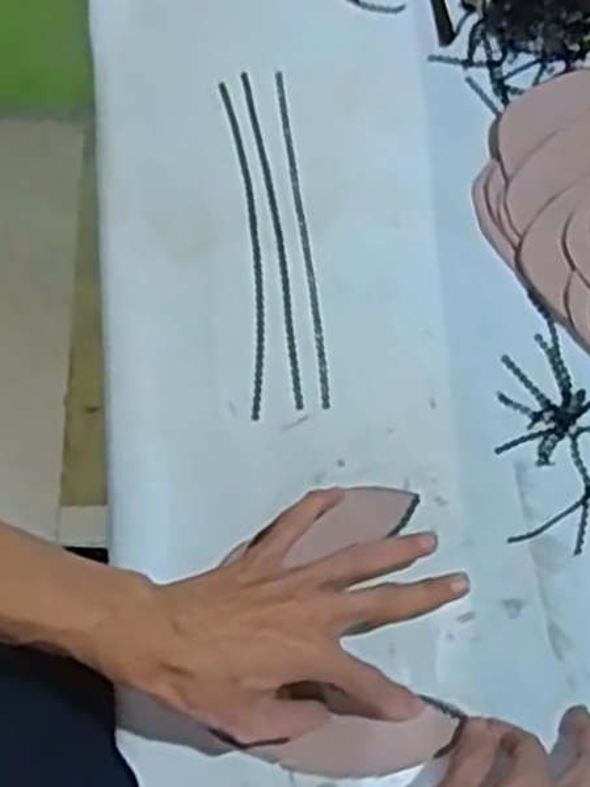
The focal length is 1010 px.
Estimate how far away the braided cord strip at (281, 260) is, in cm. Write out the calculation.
Endpoints: (247, 74), (302, 405)
Real size ≈ 22.3 cm
Size in the image = √((302 - 247)² + (405 - 74)²) = 336 px
Depth = focal length · real size / size in the image = 1010 · 22.3 / 336 = 67.0 cm
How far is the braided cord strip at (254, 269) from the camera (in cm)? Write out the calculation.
Endpoints: (225, 83), (259, 419)
Real size ≈ 22.3 cm
Size in the image = √((259 - 225)² + (419 - 83)²) = 338 px
Depth = focal length · real size / size in the image = 1010 · 22.3 / 338 = 66.6 cm
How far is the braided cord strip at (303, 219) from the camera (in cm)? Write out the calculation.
Endpoints: (280, 73), (328, 409)
Real size ≈ 22.5 cm
Size in the image = √((328 - 280)² + (409 - 73)²) = 339 px
Depth = focal length · real size / size in the image = 1010 · 22.5 / 339 = 67.0 cm
